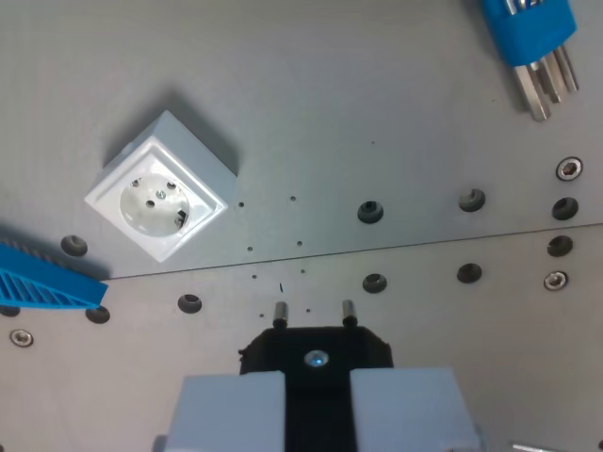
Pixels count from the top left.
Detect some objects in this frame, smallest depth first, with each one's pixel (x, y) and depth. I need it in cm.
blue plastic holder: [524, 38], 32.6 cm
metal hex key: [526, 76], 34.4 cm
white power socket: [165, 185], 35.1 cm
blue ribbed plastic part: [26, 281], 38.0 cm

